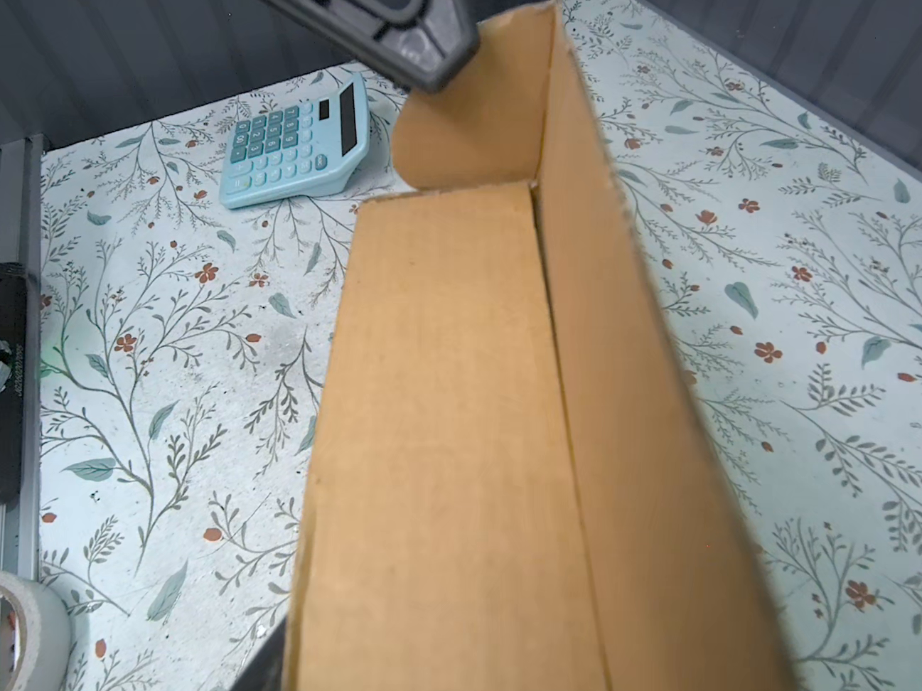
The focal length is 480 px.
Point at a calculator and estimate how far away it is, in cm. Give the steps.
Pixel: (294, 150)
Edge pixels: (220, 186), (368, 122)
Size in pixels = √((368 − 220)² + (186 − 122)²) = 161 px
Physical size ≈ 14.4 cm
Depth = focal length × physical size / size in pixels = 480 × 14.4 / 161 = 42.9 cm
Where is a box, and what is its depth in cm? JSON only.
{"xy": [536, 627], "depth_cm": 6.5}
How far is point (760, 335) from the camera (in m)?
0.334
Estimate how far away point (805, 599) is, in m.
0.248
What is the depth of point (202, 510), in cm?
29.0
